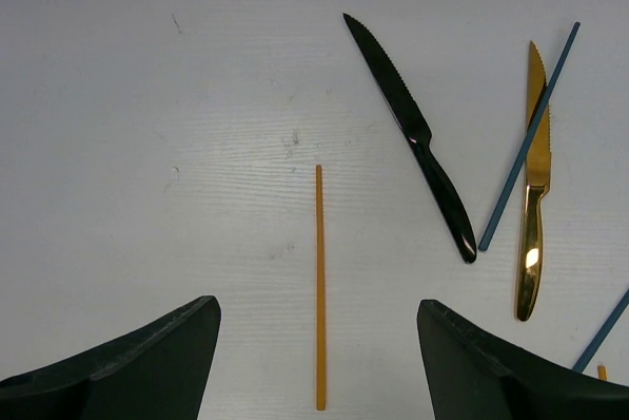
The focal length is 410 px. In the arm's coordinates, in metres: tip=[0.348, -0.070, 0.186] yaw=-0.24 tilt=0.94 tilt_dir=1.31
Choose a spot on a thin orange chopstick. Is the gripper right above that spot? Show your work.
Thin orange chopstick: pixel (321, 377)
Going straight down, the gripper lands at: (322, 294)
Error right in the picture ≈ -0.001 m
Error up in the picture ≈ -0.064 m
Picture right, in the arm's axes = (cos(yaw), sin(yaw)) = (cos(-0.24), sin(-0.24)) = (0.971, -0.238)
Picture up, in the arm's axes = (-sin(yaw), cos(yaw)) = (0.238, 0.971)
Move = error right · picture right + error up · picture up = -0.001 · (0.971, -0.238) + (-0.064) · (0.238, 0.971) = (-0.016, -0.062) m
Goal = tip + move = (0.348, -0.070) + (-0.016, -0.062) = (0.332, -0.132) m
Distance to move = √((-0.016)² + (-0.062)²) = 0.064 m
Lined up (within 0.02 m)? 0.064 ≥ 0.02, so no
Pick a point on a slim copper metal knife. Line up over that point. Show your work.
Slim copper metal knife: pixel (539, 157)
Going straight down, the gripper lands at: (322, 294)
Error right in the picture ≈ 0.168 m
Error up in the picture ≈ 0.106 m
Picture right, in the arm's axes = (cos(yaw), sin(yaw)) = (cos(-0.24), sin(-0.24)) = (0.971, -0.238)
Picture up, in the arm's axes = (-sin(yaw), cos(yaw)) = (0.238, 0.971)
Move = error right · picture right + error up · picture up = 0.168 · (0.971, -0.238) + 0.106 · (0.238, 0.971) = (0.188, 0.063) m
Goal = tip + move = (0.348, -0.070) + (0.188, 0.063) = (0.536, -0.007) m
Distance to move = √(0.188² + 0.063²) = 0.198 m
Lined up before the move (within 0.02 m)? 0.198 ≥ 0.02, so no
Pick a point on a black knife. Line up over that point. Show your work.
Black knife: pixel (415, 129)
Going straight down, the gripper lands at: (322, 294)
Error right in the picture ≈ 0.071 m
Error up in the picture ≈ 0.126 m
Picture right, in the arm's axes = (cos(yaw), sin(yaw)) = (cos(-0.24), sin(-0.24)) = (0.971, -0.238)
Picture up, in the arm's axes = (-sin(yaw), cos(yaw)) = (0.238, 0.971)
Move = error right · picture right + error up · picture up = 0.071 · (0.971, -0.238) + 0.126 · (0.238, 0.971) = (0.099, 0.105) m
Goal = tip + move = (0.348, -0.070) + (0.099, 0.105) = (0.447, 0.035) m
Distance to move = √(0.099² + 0.105²) = 0.144 m
Lined up before the move (within 0.02 m)? 0.144 ≥ 0.02, so no
